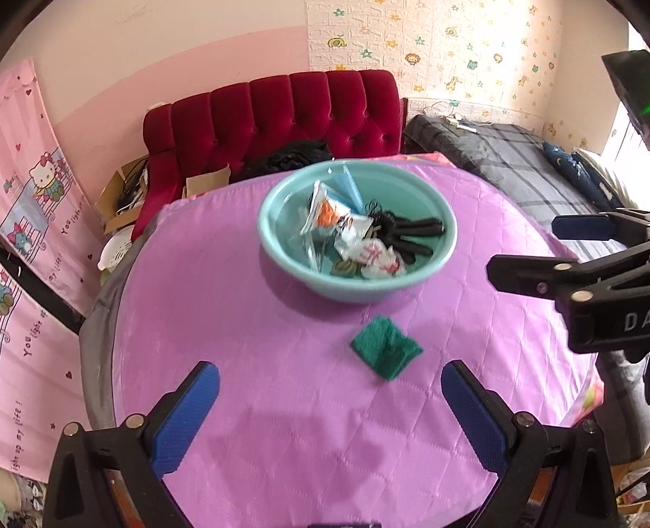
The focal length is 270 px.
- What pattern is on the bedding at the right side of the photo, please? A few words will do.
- A grey plaid pattern
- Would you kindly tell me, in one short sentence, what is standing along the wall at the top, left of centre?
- It is a red sofa or headboard with a padded back.
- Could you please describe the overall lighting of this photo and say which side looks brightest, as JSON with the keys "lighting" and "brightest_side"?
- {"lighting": "bright", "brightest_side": "right"}
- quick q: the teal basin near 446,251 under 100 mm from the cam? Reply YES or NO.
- NO
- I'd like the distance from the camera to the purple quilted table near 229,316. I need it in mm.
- 354 mm
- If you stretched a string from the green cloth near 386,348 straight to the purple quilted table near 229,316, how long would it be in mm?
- 218 mm
